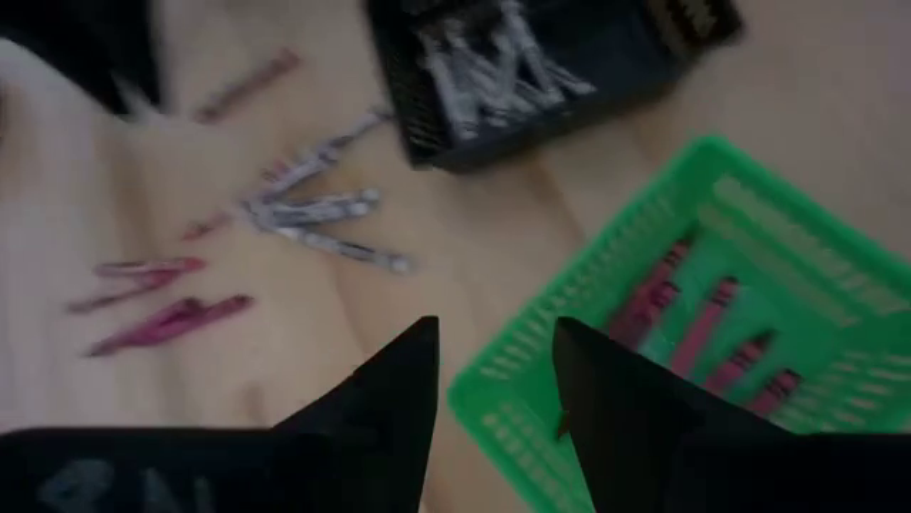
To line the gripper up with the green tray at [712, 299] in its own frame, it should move 107 millimeters to the right and 34 millimeters down.
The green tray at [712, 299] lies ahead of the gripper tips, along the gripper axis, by 97 millimeters.
